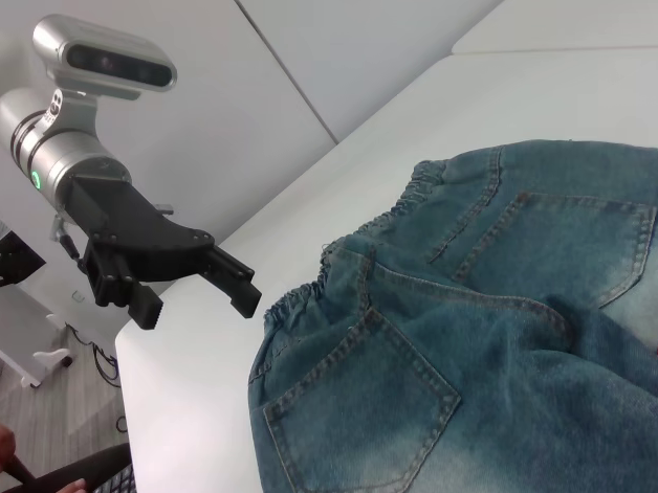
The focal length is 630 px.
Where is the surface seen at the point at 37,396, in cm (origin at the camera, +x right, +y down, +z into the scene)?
(-158.2, 81.3, 349.7)

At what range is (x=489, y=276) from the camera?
0.461 meters

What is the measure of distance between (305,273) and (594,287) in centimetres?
32.3

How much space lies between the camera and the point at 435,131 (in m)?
0.731

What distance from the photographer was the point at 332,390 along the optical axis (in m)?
0.451

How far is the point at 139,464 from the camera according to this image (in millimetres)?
569

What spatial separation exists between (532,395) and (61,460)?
2.817 m

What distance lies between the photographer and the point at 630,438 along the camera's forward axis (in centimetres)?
28.6

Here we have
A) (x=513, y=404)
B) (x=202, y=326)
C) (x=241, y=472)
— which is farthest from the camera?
(x=202, y=326)

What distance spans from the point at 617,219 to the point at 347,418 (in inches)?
8.78

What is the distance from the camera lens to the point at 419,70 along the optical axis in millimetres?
931

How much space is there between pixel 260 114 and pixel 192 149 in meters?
0.103

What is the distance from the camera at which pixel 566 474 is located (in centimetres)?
29.9

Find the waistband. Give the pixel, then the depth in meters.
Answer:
(308, 297), 0.576 meters

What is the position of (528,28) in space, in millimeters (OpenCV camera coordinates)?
(250, -273, 799)

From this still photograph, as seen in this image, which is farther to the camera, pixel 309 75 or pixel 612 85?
pixel 309 75

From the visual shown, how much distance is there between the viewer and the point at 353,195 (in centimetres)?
73.4

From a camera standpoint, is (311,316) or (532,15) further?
(532,15)
